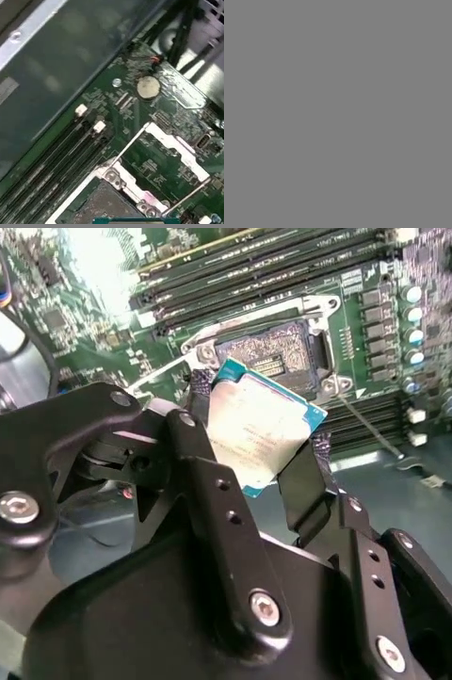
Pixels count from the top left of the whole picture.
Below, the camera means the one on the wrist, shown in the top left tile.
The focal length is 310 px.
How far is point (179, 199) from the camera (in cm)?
26.5
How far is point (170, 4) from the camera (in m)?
0.292
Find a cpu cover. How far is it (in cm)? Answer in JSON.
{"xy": [179, 148], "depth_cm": 26.8}
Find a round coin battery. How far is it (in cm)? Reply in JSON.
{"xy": [148, 87], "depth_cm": 26.7}
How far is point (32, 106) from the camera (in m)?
0.211
